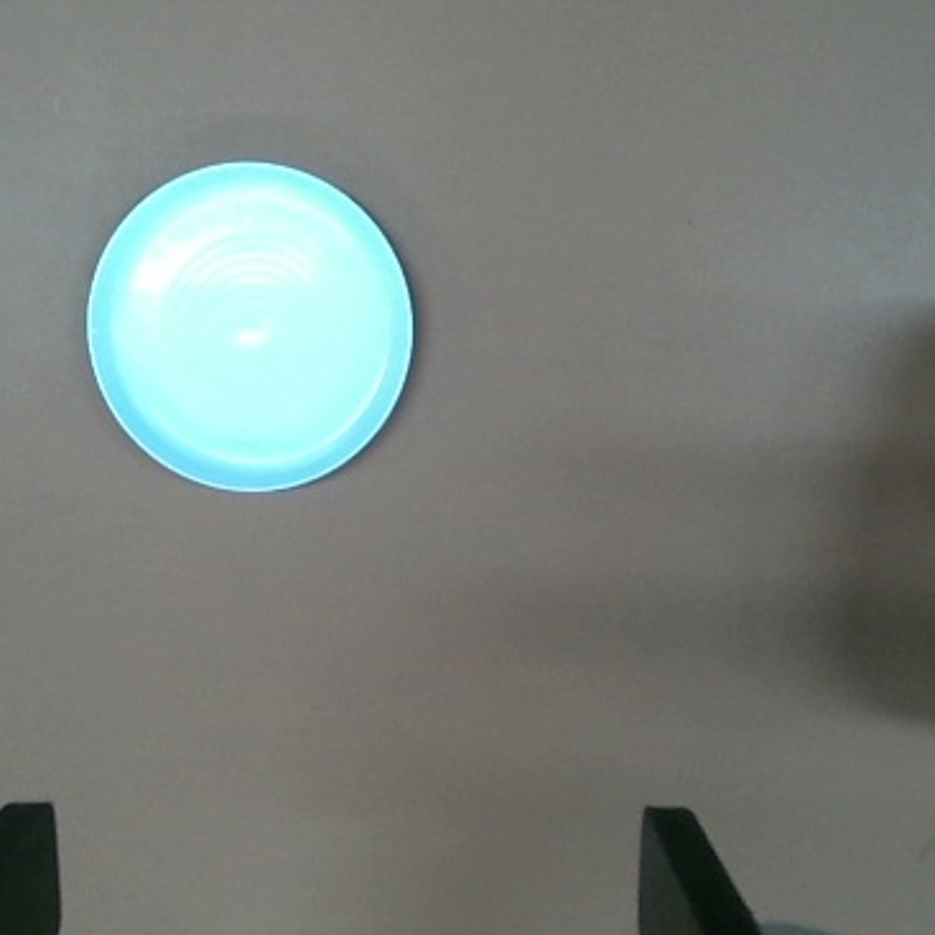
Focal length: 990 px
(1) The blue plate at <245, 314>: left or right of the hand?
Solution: left
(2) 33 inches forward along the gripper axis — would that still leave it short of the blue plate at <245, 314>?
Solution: No.
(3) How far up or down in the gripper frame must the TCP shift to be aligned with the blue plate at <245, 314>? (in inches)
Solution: up by 5
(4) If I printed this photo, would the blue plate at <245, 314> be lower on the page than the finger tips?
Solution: No.
